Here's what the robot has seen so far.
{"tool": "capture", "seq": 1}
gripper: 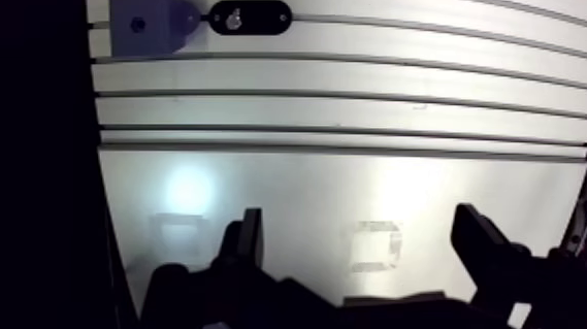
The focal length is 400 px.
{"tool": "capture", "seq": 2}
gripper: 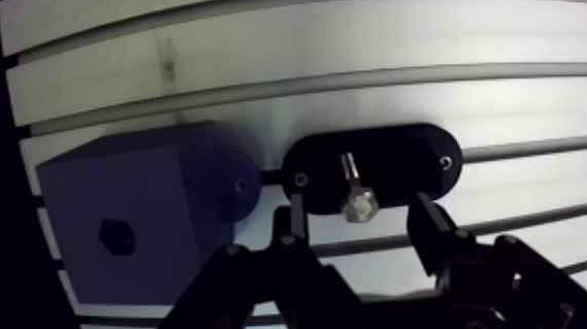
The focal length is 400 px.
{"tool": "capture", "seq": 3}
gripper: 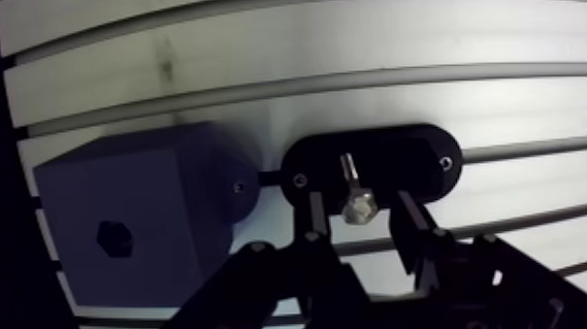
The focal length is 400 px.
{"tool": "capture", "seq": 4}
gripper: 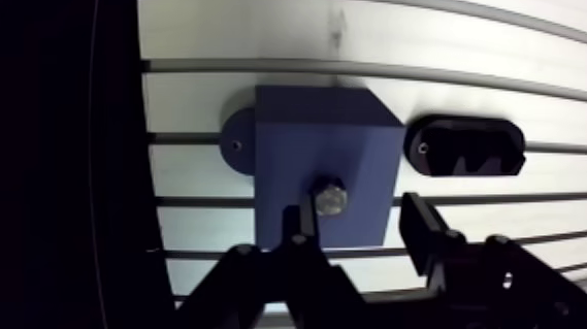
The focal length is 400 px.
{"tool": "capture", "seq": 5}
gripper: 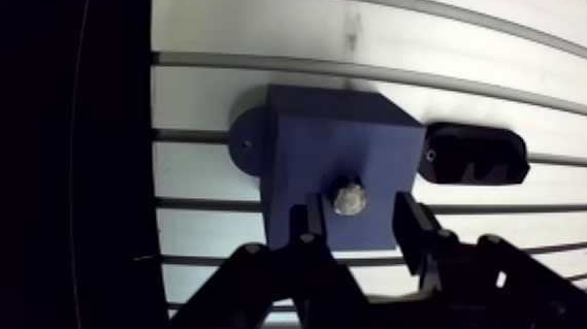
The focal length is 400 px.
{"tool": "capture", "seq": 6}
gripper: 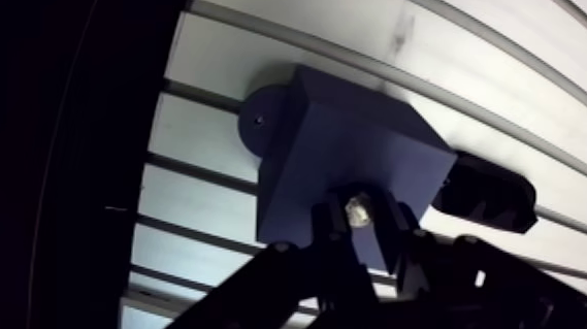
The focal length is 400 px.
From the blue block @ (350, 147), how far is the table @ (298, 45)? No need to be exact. around 83 mm
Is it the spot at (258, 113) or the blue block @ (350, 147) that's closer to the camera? the blue block @ (350, 147)
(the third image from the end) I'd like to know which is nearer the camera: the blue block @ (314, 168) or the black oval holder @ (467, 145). the blue block
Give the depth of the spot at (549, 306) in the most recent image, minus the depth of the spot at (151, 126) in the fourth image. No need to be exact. -158 mm
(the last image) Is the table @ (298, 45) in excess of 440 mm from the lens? nope
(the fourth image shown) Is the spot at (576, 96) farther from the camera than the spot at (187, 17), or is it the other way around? the spot at (576, 96)
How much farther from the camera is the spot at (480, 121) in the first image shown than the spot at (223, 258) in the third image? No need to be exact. 327 mm
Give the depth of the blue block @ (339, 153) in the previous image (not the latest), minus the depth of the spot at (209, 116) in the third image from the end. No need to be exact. -68 mm
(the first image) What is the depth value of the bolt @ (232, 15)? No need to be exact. around 427 mm
